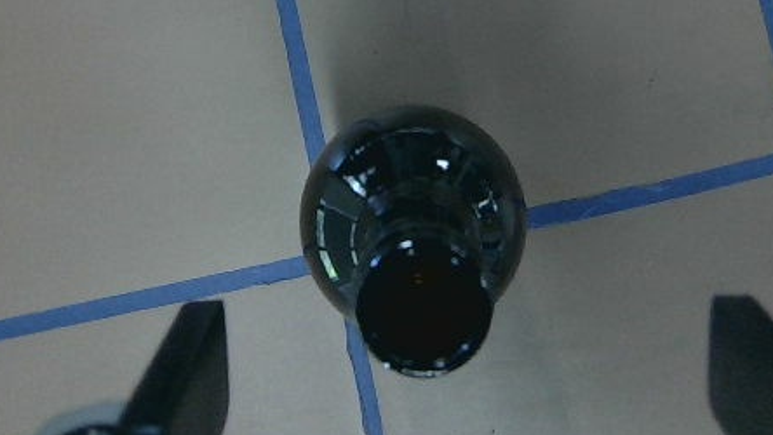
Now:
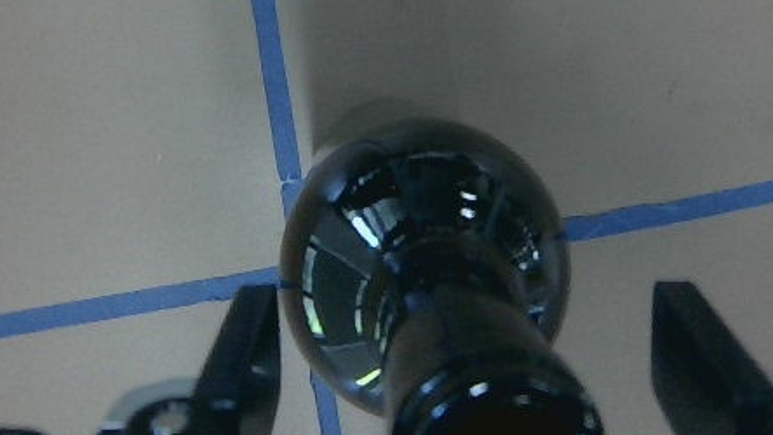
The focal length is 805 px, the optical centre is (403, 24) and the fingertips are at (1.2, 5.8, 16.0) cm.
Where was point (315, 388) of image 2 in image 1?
[353, 359]
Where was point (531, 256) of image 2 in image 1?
[491, 209]
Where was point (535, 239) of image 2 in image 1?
[495, 196]
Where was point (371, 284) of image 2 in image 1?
[359, 224]
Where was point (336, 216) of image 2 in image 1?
[339, 181]
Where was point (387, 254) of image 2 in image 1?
[370, 198]
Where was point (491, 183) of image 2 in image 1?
[462, 153]
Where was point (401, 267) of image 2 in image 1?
[383, 210]
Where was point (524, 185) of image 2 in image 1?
[491, 154]
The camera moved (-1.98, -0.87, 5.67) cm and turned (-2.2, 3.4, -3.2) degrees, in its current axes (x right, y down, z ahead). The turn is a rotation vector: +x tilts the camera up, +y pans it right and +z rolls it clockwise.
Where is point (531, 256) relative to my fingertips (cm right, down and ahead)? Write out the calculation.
Same point in image 1: (491, 209)
Lens distortion: small
With the camera's turn undone = (491, 209) rotated by (2.2, -3.4, 3.2) degrees = (433, 179)
Shift in x = 433 - 531 = -98 px
Pixels from centre = 433 - 403 = 30 px
Depth = (focal length · move right - pixels from centre · move ahead) / shift = (805 · (-1.98) - 30 · 5.67) / (-98) = (-1593.9 - 170.1) / (-98) = -1764 / (-98) = 18.0 cm
Right of the camera = (x - centre x) · depth / focal length = (531 - 403) · 18.0 / 805 = 2.9 cm
Down from the camera = (y - centre y) · depth / focal length = (256 - 24) · 18.0 / 805 = 5.2 cm
Offset = (right, down, depth) - fingertips = (2.9, 5.2, 18.0) - (1.2, 5.8, 16.0) = (1.7, -0.6, 2.0) cm
Between the fingers? no
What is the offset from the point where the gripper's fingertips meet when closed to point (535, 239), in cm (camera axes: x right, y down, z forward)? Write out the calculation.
Same point in image 1: (495, 196)
Lens distortion: small
With the camera's turn undone = (495, 196) rotated by (2.2, -3.4, 3.2) degrees = (438, 167)
Shift in x = 438 - 535 = -97 px
Pixels from centre = 438 - 403 = 35 px
Depth = (focal length · move right - pixels from centre · move ahead) / shift = (805 · (-1.98) - 35 · 5.67) / (-97) = (-1593.9 - 198.45) / (-97) = -1792.35 / (-97) = 18.5 cm
Right of the camera = (x - centre x) · depth / focal length = (535 - 403) · 18.5 / 805 = 3.0 cm
Down from the camera = (y - centre y) · depth / focal length = (239 - 24) · 18.5 / 805 = 4.9 cm
Offset = (right, down, depth) - fingertips = (3.0, 4.9, 18.5) - (1.2, 5.8, 16.0) = (1.8, -0.9, 2.5) cm
Between the fingers? no
